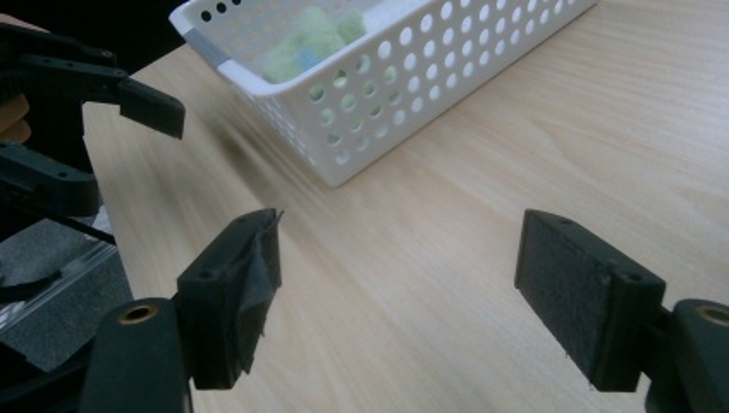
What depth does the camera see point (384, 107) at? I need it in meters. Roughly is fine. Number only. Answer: 0.22
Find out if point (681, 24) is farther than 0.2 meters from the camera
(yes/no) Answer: yes
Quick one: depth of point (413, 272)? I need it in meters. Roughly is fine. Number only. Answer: 0.19
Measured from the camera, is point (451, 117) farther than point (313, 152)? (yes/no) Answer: yes
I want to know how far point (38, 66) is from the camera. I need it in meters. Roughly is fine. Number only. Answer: 0.20
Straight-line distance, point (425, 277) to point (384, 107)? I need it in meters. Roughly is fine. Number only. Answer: 0.10
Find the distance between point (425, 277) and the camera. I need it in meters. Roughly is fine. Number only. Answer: 0.19
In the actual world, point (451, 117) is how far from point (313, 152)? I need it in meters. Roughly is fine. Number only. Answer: 0.10
